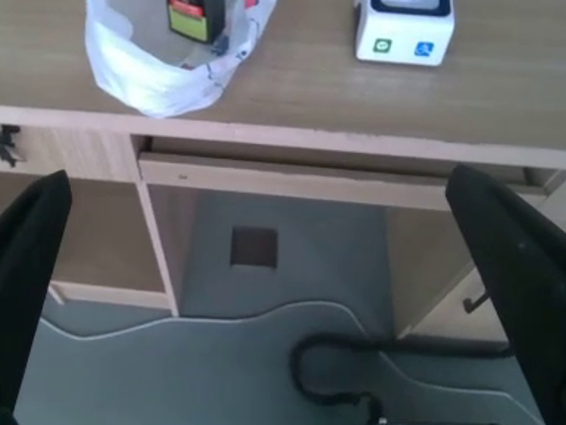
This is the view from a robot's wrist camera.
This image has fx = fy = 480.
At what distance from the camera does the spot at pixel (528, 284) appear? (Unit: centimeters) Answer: 10.5 centimeters
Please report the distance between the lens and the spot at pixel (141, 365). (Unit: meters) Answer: 1.054 meters
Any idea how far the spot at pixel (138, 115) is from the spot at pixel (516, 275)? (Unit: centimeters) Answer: 45.1 centimeters
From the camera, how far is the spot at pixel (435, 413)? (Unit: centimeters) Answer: 109.1 centimeters
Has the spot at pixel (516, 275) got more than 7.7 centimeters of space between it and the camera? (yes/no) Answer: yes
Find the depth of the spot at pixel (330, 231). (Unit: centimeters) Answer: 128.5 centimeters
